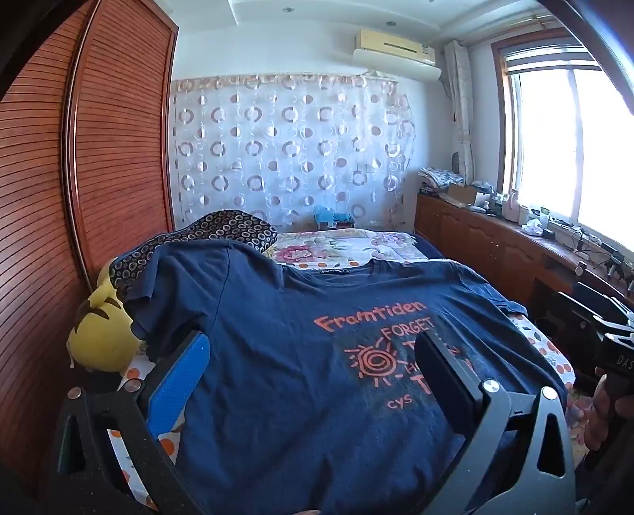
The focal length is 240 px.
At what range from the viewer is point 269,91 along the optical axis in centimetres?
167.8

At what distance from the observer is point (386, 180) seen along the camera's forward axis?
2083 millimetres

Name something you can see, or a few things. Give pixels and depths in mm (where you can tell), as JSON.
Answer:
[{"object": "navy T-shirt", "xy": [301, 357], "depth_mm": 285}, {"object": "slatted wooden wardrobe", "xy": [119, 139], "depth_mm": 624}, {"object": "dark ring-patterned pillow", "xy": [226, 228]}, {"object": "yellow plush toy", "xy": [103, 337]}]

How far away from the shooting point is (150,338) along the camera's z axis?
247 mm

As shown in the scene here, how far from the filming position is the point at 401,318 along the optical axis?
0.36m

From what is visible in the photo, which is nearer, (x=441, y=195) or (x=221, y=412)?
(x=221, y=412)

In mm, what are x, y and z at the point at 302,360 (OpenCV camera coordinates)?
(-11, 112, 280)

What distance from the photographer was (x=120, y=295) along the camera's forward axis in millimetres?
304

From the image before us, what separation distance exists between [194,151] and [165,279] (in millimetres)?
2050

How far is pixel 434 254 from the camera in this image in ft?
4.20

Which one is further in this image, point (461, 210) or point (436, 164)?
point (436, 164)

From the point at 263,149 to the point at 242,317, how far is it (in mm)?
1943

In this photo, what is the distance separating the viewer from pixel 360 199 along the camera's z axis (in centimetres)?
215.3

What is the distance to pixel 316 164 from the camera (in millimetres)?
2012

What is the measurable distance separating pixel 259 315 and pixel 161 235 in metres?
0.24

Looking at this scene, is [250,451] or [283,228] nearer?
[250,451]

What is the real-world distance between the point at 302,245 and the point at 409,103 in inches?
70.38

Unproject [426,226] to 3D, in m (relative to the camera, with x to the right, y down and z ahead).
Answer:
(1.073, -0.384, 2.102)
